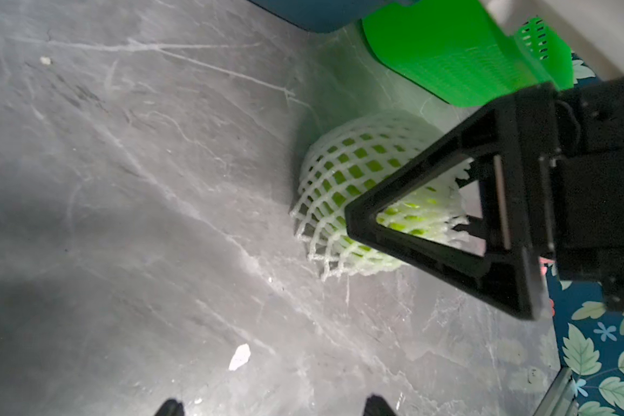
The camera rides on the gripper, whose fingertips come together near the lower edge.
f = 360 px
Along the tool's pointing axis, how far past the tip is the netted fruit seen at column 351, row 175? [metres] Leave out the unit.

0.103

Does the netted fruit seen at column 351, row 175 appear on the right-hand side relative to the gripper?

yes

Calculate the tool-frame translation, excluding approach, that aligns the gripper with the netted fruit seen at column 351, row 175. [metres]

right by 0.034 / up by 0.022

